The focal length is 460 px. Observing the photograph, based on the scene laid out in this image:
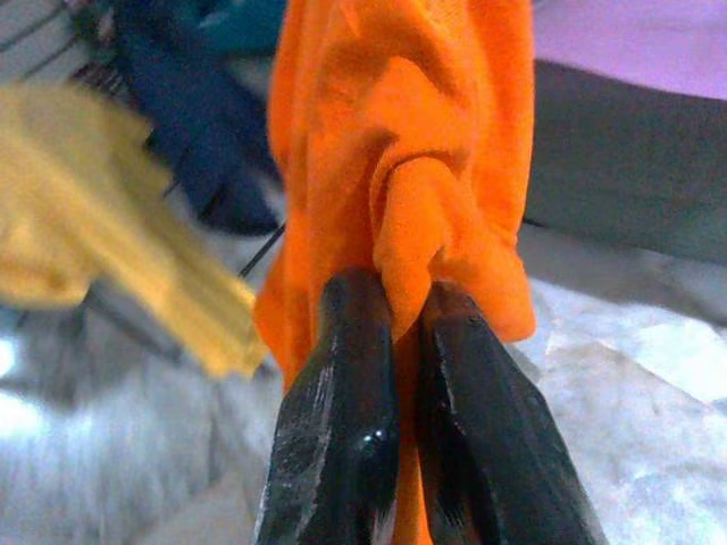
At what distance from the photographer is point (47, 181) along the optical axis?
51.3 centimetres

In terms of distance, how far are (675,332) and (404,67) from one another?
923mm

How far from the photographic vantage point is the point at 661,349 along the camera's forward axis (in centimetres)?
80.9

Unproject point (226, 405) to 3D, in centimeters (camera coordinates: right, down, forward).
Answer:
(-29.5, 27.9, 97.2)

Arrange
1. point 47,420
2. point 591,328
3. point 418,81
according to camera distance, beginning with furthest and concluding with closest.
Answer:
point 47,420
point 591,328
point 418,81

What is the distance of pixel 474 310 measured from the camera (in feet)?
0.234

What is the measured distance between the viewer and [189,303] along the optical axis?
25.60 inches

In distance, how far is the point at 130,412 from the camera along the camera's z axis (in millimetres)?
1046

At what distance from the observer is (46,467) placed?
3.373 ft

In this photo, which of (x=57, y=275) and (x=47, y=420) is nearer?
(x=57, y=275)

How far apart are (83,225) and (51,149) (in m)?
0.095

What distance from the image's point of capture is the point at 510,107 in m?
0.116

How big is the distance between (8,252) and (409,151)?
20.48 inches

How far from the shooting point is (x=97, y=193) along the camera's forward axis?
1.857 feet

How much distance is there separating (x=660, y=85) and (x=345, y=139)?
0.642 metres

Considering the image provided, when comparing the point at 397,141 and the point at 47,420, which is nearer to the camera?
the point at 397,141

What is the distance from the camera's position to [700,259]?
795 millimetres

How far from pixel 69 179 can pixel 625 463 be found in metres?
0.870

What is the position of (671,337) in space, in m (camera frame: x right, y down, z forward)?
(0.547, 0.113, 0.815)

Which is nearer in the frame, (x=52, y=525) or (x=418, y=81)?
(x=418, y=81)

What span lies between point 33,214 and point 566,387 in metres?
0.823

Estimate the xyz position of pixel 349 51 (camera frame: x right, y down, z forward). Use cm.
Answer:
(-0.3, -4.5, 9.2)

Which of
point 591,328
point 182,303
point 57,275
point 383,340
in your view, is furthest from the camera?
point 591,328
